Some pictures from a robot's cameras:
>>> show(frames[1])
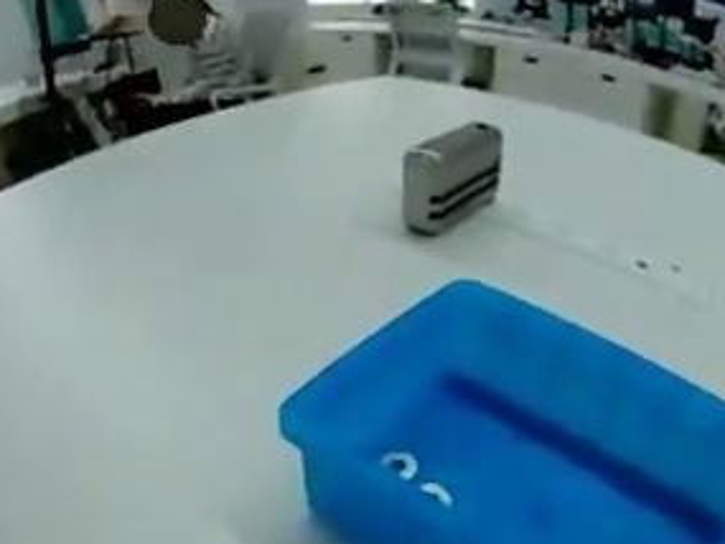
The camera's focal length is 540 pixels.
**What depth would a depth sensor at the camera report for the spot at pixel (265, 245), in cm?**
39.3 cm.

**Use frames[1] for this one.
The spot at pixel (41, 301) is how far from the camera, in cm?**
33.6 cm.

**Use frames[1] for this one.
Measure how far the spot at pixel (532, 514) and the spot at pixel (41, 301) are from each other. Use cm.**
34.0 cm.

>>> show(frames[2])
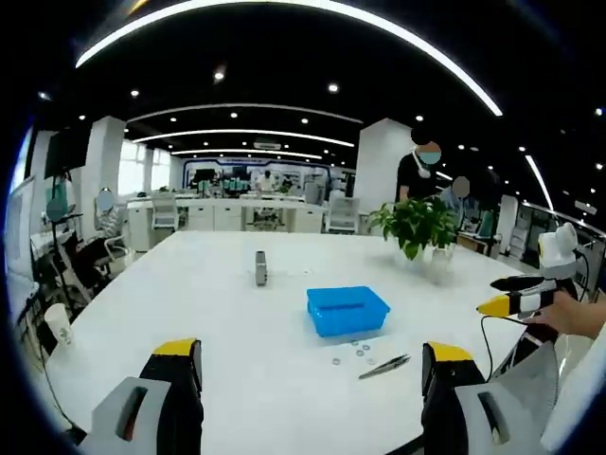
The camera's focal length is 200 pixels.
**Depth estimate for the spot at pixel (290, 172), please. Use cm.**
474.6 cm.

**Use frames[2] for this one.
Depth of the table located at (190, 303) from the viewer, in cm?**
39.0 cm.

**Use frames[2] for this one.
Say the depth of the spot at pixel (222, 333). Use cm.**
32.6 cm.

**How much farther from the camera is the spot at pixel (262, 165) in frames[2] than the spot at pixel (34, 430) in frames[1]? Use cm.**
463.5 cm.

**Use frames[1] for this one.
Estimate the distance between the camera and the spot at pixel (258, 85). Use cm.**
219.1 cm.

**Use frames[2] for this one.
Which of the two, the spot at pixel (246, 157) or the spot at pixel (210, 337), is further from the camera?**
The spot at pixel (246, 157).

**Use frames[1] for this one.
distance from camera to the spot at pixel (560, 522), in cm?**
18.5 cm.

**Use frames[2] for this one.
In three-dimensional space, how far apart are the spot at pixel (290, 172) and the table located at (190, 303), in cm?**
479.1 cm.

